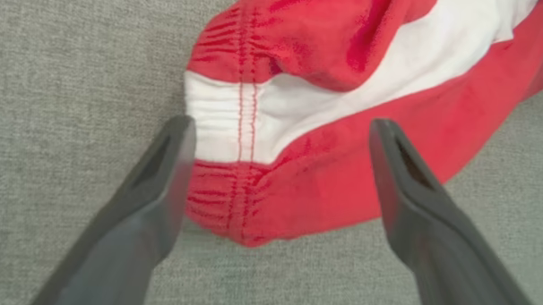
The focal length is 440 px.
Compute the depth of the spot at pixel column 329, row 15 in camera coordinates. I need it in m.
0.119 m.
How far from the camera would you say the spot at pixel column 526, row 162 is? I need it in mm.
265 mm.
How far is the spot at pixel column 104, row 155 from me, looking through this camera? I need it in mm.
142 mm.
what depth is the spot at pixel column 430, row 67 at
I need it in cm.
15.1 cm.
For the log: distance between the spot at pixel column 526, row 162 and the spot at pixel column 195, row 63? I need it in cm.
23.3 cm.
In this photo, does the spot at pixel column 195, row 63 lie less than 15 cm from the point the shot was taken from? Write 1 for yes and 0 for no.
1
